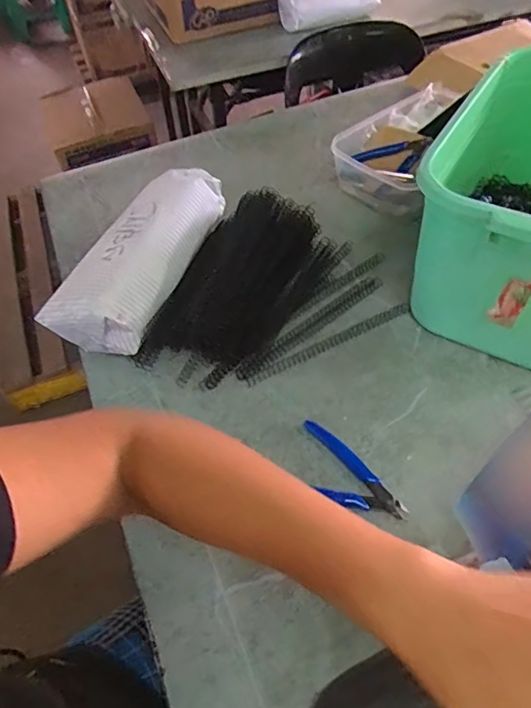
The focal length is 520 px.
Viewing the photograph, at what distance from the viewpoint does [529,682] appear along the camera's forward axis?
0.636ft

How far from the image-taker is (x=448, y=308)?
54.7cm

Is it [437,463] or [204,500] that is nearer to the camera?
[204,500]

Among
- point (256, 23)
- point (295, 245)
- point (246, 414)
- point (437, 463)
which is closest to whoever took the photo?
point (437, 463)

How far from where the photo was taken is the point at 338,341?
0.591 meters

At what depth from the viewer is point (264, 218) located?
61.9cm

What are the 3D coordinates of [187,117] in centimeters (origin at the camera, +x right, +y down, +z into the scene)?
(-33.0, -100.3, 219.0)

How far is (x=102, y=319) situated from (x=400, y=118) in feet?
1.794

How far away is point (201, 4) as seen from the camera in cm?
162.7

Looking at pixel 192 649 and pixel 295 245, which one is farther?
pixel 295 245

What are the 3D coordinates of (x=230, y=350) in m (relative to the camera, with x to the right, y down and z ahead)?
(-0.039, -0.004, 0.583)

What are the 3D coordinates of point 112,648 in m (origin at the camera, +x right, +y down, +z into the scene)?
(-0.160, 0.309, 0.542)

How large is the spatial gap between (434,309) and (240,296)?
214 millimetres

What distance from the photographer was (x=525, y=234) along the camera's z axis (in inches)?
16.21

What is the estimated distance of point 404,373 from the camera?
0.556 metres

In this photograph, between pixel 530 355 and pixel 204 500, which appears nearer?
pixel 204 500

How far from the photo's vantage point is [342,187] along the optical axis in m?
0.749

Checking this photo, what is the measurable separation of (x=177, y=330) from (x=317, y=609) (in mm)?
314

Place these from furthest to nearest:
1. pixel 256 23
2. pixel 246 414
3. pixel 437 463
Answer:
pixel 256 23, pixel 246 414, pixel 437 463

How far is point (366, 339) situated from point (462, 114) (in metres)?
0.252

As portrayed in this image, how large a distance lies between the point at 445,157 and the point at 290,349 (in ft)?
0.827

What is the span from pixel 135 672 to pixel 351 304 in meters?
0.460

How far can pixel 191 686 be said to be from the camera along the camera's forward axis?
0.396 meters
